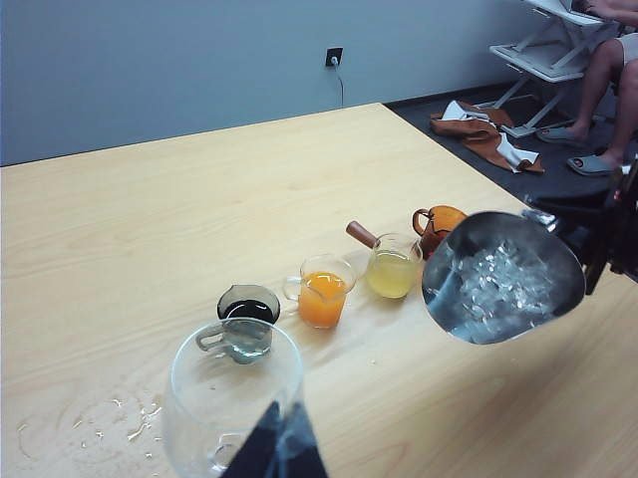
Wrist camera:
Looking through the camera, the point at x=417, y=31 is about 252.8 cm away.
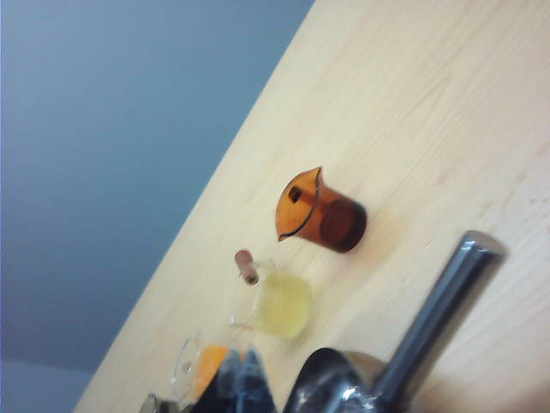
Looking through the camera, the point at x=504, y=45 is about 28.9 cm away.
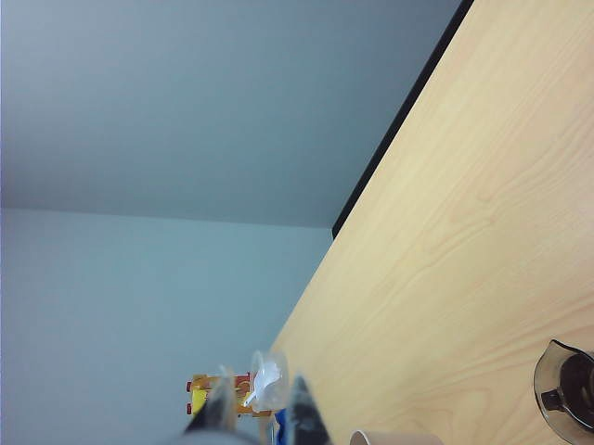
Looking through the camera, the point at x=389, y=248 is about 63.4 cm away.
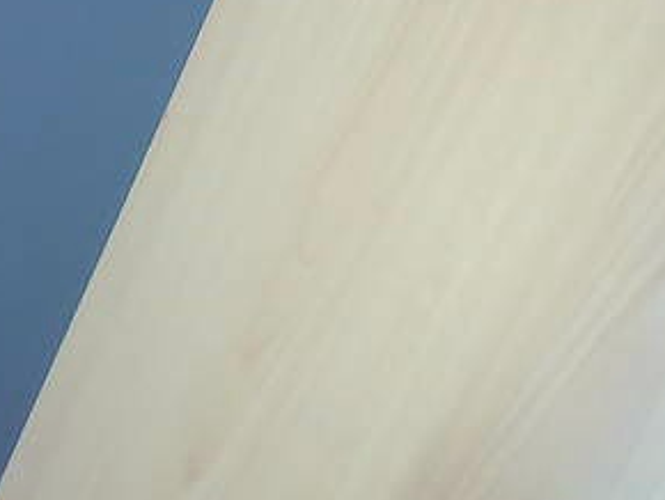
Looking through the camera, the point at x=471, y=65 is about 41.2 cm away.
